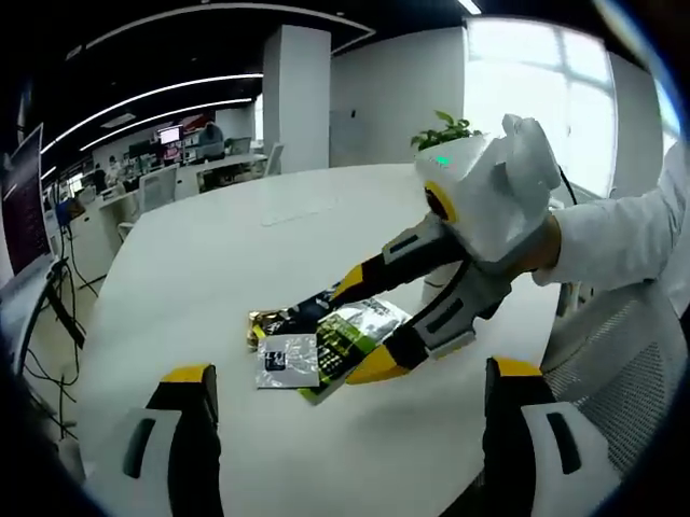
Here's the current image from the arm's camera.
Q1. Say the depth of the white table seen at column 323, row 269. Measure in cm. A rough figure will do. Tell me briefly.
A1. Estimated at 37 cm.

Q2. Give me the range from the camera to pixel column 206, row 376. Measure in cm. A rough figure will do. Tell me briefly.
A2. Close to 8 cm.

Q3. How far is pixel column 262, row 287 from where the picture was taken in cm? A rough figure will do. Tell me briefly.
A3. Looks like 32 cm.

Q4. Say whether pixel column 451, row 94 is located less than 100 cm from the camera that shot this. Answer yes or no.
A4. no

